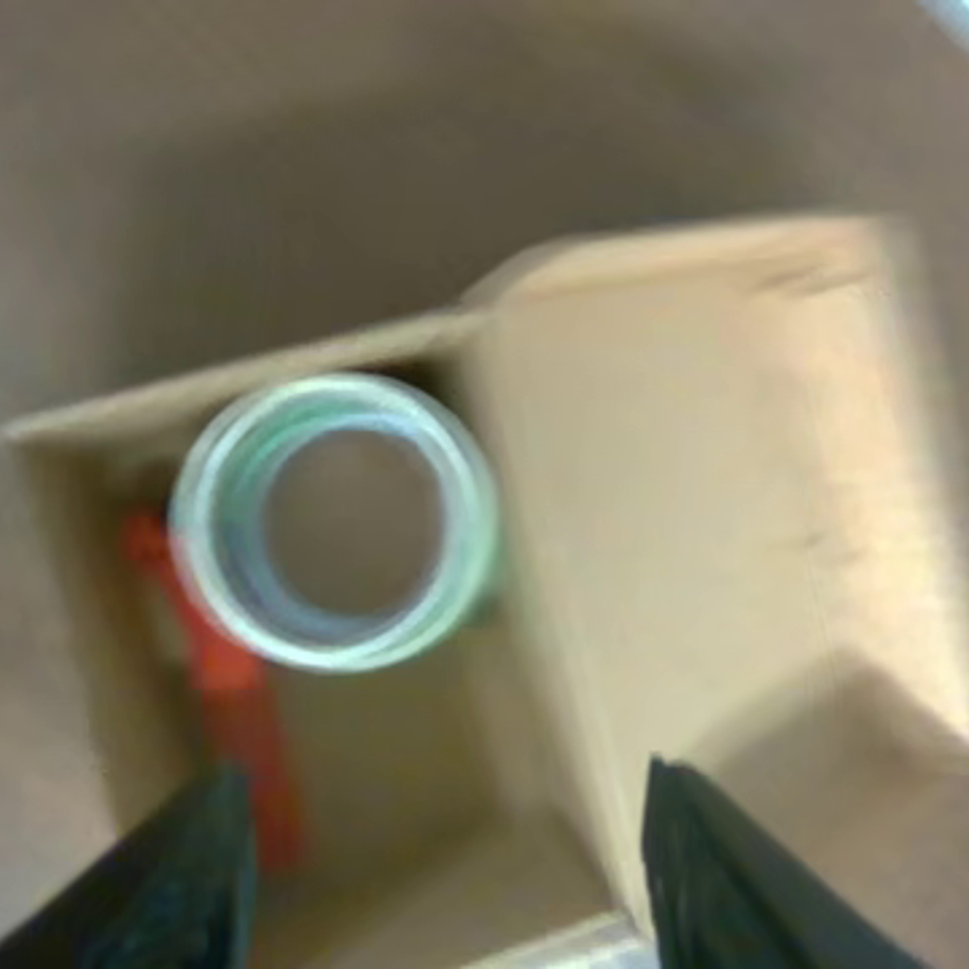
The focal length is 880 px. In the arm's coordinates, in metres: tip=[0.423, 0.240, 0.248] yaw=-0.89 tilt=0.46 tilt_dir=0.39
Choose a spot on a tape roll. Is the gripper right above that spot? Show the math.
Tape roll: at (205, 526)
Where the gripper would land: (364, 578)
Gap right in the picture ~ -0.052 m
Gap up in the picture ~ 0.024 m
Picture right, in the arm's axes = (cos(yaw), sin(yaw)) = (cos(-0.89), sin(-0.89)) = (0.629, -0.777)
Picture up, in the arm's axes = (-sin(yaw), cos(yaw)) = (0.777, 0.629)
Move = gap right * picture right + gap up * picture up = -0.052 * (0.629, -0.777) + 0.024 * (0.777, 0.629) = (-0.014, 0.056) m
Target = tip + move = (0.423, 0.240) + (-0.014, 0.056) = (0.409, 0.296) m
Length of the move = sqrt((-0.014)**2 + 0.056**2) = 0.058 m
Lined up (within 0.02 m)? 0.058 >= 0.02, so no
